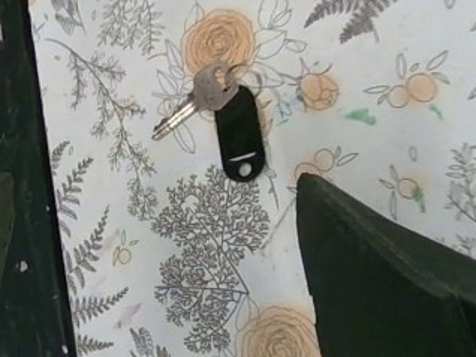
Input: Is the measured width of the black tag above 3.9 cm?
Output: nope
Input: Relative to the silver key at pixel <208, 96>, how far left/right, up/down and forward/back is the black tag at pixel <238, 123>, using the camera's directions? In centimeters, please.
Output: right 1.3 cm, then down 1.3 cm, then back 1.1 cm
